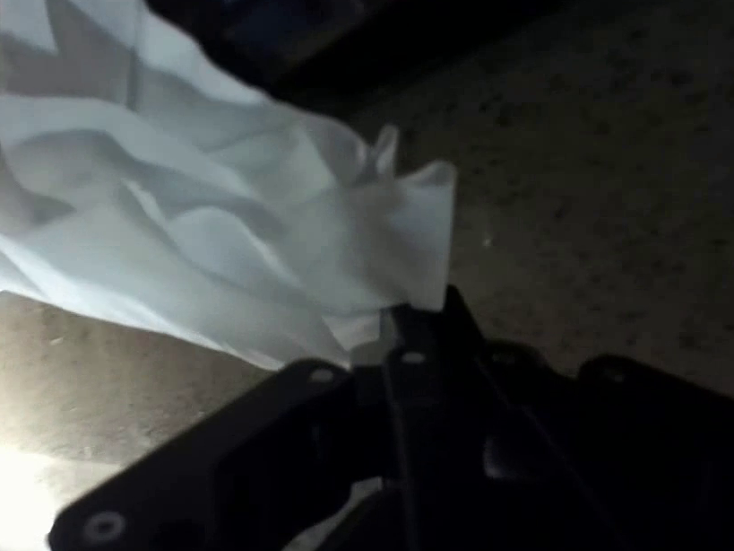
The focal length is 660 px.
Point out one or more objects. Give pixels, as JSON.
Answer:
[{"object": "tissue", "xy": [218, 204]}]

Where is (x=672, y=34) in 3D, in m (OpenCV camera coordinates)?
(0.078, -0.062, 0.175)

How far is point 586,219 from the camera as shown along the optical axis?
0.650ft

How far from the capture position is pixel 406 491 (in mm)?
86

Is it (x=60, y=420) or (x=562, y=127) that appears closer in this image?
(x=562, y=127)

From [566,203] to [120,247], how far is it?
0.130m

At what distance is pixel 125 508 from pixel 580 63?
0.167 meters

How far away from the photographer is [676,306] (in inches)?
7.31

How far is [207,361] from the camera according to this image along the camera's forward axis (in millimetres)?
362

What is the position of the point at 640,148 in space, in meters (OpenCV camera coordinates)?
(0.073, -0.034, 0.185)

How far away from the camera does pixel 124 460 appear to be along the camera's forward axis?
1.521 feet

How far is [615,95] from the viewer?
0.187 metres

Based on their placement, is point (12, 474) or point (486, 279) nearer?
point (486, 279)

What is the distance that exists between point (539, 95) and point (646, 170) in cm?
3.9

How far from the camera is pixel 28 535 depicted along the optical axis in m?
0.661

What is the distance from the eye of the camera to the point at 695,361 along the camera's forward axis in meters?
0.184

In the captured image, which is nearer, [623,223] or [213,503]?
[213,503]

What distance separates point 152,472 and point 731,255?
0.151 metres
